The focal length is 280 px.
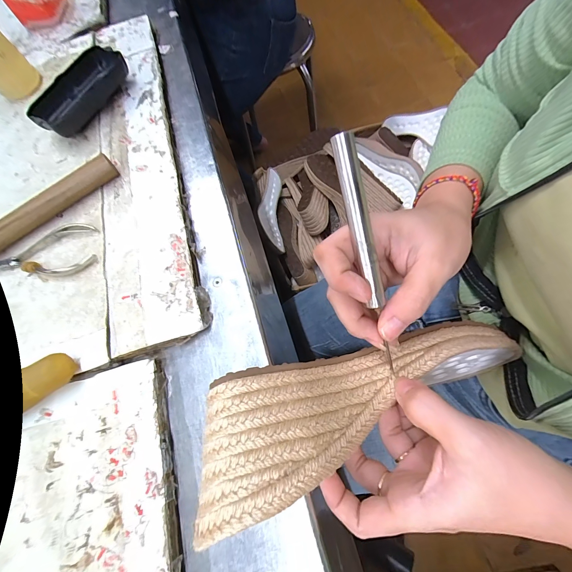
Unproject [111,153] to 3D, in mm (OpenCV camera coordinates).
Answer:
(-179, -136, 289)

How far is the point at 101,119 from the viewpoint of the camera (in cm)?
30.6

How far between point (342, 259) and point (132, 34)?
424 mm

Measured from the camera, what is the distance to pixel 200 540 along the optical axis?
0.12 metres

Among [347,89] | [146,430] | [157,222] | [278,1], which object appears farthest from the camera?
[347,89]

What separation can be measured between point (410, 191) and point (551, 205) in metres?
0.56

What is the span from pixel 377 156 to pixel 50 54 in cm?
65.8

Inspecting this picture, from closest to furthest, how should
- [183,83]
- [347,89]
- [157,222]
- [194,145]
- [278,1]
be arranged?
1. [157,222]
2. [194,145]
3. [183,83]
4. [278,1]
5. [347,89]

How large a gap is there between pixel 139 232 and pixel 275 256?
491 millimetres

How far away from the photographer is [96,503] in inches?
7.24

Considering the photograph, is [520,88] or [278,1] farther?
[278,1]

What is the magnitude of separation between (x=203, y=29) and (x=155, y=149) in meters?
0.52

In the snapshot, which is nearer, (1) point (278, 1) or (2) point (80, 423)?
(2) point (80, 423)

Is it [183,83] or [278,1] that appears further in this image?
[278,1]

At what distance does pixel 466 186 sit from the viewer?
21.6cm

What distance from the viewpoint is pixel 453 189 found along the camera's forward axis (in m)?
0.22

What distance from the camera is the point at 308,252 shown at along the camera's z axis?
728mm

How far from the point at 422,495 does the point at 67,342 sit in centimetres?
27.1

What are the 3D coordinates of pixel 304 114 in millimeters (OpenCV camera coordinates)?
(92, -840, 1380)

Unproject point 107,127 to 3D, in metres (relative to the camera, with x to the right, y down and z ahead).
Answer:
(-0.192, -0.171, 0.303)

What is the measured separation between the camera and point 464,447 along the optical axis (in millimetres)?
142

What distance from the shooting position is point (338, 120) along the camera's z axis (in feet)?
4.38

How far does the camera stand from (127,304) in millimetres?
230
